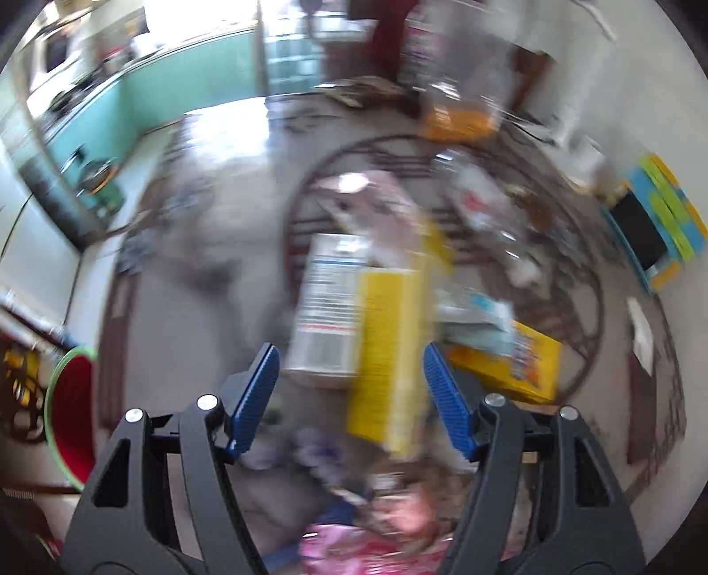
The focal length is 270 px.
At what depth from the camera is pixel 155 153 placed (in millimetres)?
1606

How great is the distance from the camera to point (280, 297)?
240 millimetres

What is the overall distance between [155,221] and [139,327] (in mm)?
147

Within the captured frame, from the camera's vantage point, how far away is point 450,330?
0.17 meters

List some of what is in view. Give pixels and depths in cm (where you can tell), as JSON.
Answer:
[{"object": "orange snack box", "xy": [517, 358], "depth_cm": 18.0}, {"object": "yellow box", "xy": [385, 349], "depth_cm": 16.4}, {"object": "pink wrapper", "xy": [354, 552]}, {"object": "white carton", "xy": [327, 304], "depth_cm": 18.1}, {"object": "red basin", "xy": [73, 419]}]

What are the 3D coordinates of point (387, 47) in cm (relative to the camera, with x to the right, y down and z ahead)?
(12.0, -79.1, 68.5)

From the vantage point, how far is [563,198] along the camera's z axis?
1.179 ft

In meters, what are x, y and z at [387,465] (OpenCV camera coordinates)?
(0.025, 0.132, 0.157)

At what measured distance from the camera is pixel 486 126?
37.6cm

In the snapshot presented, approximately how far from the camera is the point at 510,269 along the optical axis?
252mm

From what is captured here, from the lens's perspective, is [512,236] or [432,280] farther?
[512,236]

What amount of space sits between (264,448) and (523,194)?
40.1 centimetres

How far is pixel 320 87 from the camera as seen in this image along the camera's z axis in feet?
1.48

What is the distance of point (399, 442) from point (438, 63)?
446 millimetres

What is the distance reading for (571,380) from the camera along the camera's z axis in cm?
20.5

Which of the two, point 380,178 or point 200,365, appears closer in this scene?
point 200,365

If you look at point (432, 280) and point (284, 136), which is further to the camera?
point (284, 136)

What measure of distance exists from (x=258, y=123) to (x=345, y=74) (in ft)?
2.16
